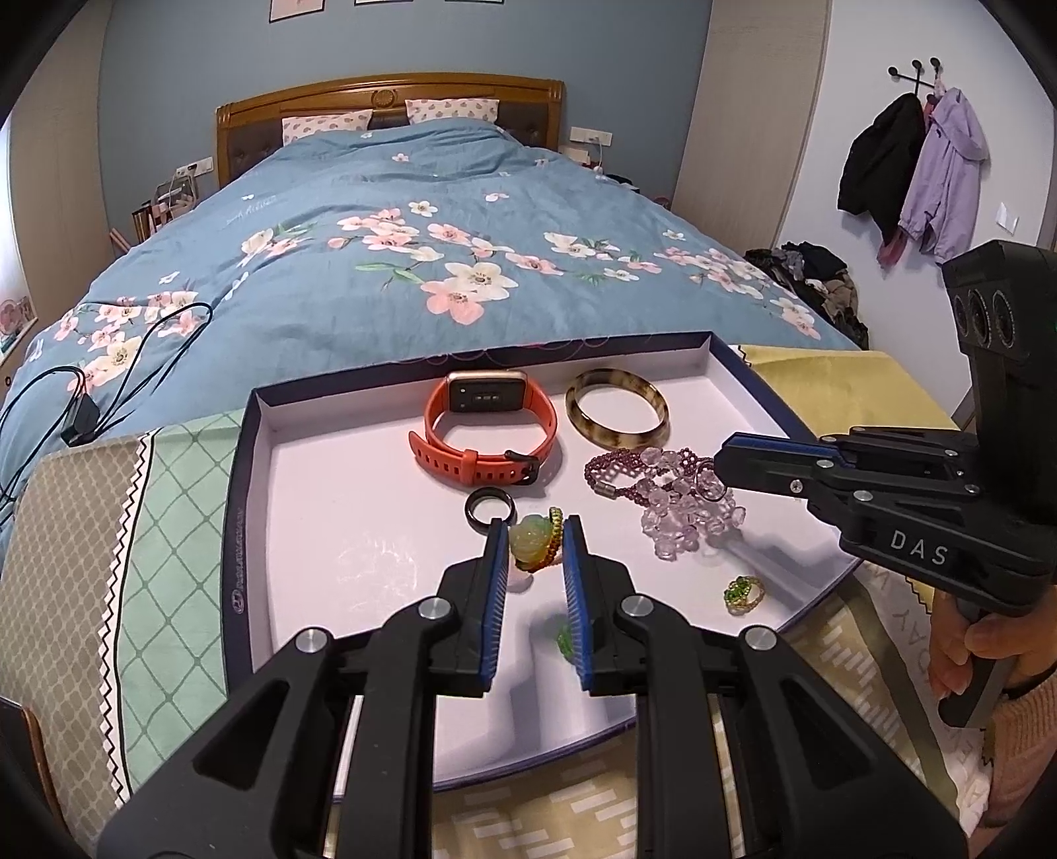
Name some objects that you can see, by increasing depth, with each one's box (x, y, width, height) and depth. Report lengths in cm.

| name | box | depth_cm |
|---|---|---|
| green beaded ring | [509, 507, 55, 67] | 12.2 |
| green beaded ring | [723, 576, 43, 40] | 15.2 |
| white cardboard box lid | [222, 333, 634, 453] | 16.3 |
| red smartwatch | [409, 371, 149, 115] | 20.9 |
| tortoiseshell bangle | [565, 368, 105, 82] | 21.4 |
| blue floral duvet | [0, 119, 853, 366] | 46.0 |
| patterned pillow | [283, 110, 90, 35] | 124.2 |
| patterned pillow | [406, 98, 93, 26] | 139.8 |

